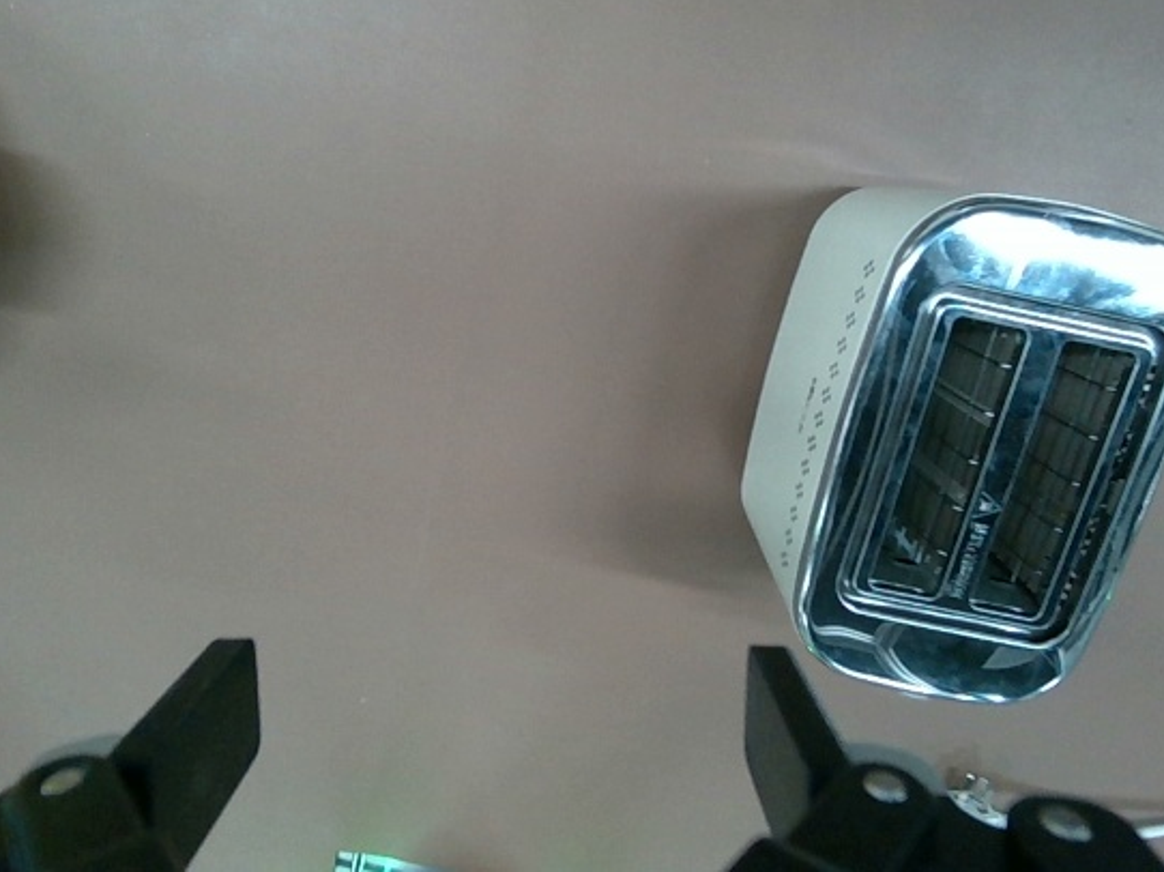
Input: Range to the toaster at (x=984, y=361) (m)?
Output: About 0.396 meters.
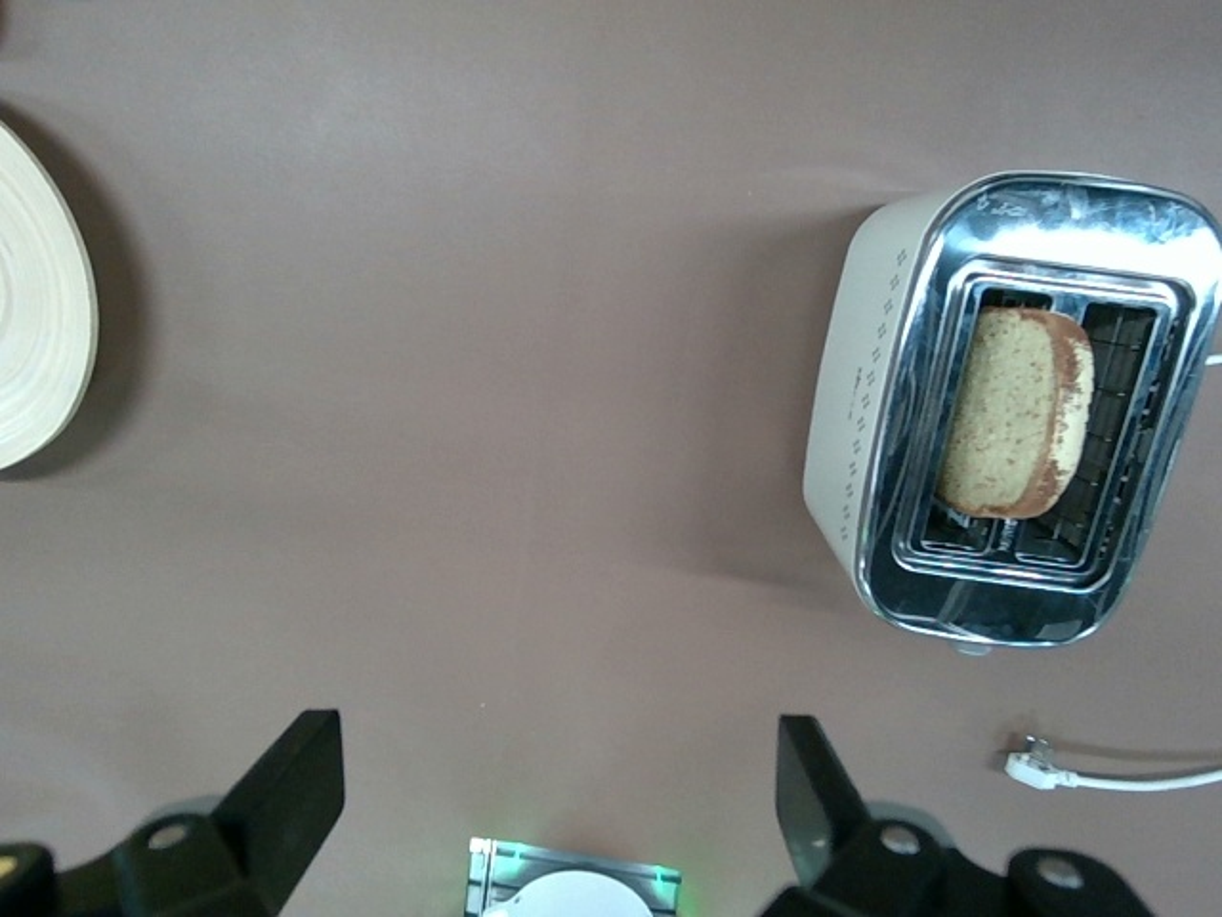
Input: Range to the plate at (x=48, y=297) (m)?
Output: About 0.518 meters.
